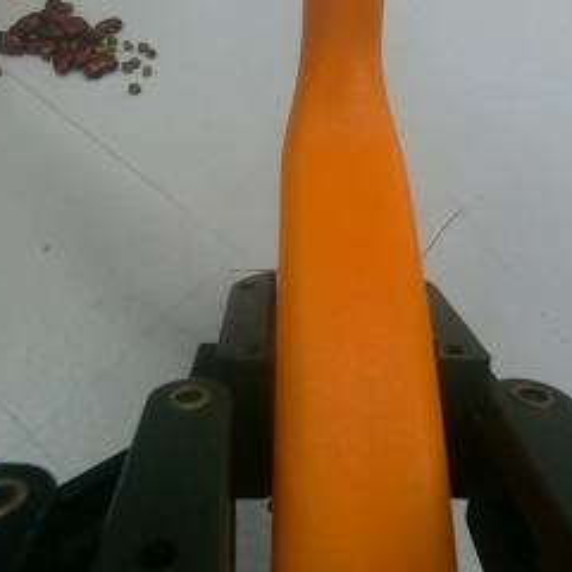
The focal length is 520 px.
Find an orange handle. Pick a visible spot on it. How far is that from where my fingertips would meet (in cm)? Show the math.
Where the fingertips would meet: at (323, 315), depth ≈ 11.2 cm
Orange handle: at (363, 513), depth ≈ 6.4 cm
Ahead = object depth - fingertip depth = 6.4 - 11.2 = -4.8 cm
Right of the fingertips ≈ 0.1 cm
Down from the fingertips ≈ 2.2 cm
Straight-line distance = √(ahead² + right² + down²) = √((-4.8)² + 0.1² + 2.2²) = 5.3 cm
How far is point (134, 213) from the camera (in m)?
0.199
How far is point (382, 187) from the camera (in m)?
0.089
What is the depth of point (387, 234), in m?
0.085
